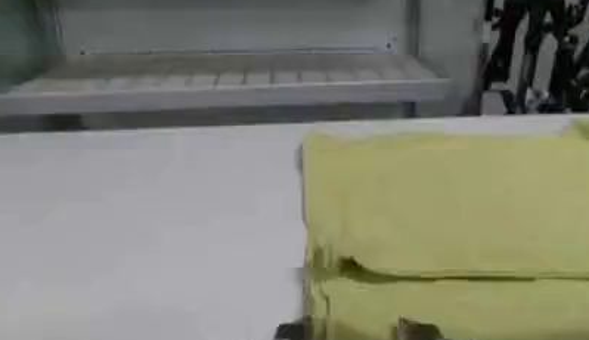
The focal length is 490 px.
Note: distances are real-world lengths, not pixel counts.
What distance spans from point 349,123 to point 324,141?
77 mm

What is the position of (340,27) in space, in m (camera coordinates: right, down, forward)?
(0.121, -0.367, 1.299)

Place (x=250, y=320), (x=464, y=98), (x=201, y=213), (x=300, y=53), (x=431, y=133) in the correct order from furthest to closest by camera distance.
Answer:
(x=300, y=53) > (x=464, y=98) > (x=431, y=133) > (x=201, y=213) > (x=250, y=320)

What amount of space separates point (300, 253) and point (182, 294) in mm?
77

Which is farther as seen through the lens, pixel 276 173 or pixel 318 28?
pixel 318 28

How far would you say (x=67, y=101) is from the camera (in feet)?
3.238

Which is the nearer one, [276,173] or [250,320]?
[250,320]

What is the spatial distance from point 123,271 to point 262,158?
0.630 feet

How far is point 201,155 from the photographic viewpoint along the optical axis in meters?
0.471

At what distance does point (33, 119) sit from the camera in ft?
3.808

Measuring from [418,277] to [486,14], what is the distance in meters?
0.707

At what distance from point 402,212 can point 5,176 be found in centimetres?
34.1

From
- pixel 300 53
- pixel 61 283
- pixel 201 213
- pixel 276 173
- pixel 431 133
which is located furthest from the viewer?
pixel 300 53

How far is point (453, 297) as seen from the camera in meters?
0.251

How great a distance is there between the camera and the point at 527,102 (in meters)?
1.089

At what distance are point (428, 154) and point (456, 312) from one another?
0.227 m

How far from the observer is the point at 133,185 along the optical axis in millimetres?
414

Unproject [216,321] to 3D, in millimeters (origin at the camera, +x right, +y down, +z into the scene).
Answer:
(-40, 78, 248)

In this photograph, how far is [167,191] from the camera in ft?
1.311

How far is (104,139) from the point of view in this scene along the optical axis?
52.3 centimetres

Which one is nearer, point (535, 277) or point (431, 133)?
point (535, 277)

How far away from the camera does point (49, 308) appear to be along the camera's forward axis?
0.265 m

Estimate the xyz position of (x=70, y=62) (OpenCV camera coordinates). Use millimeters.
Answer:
(-543, -257, 1248)
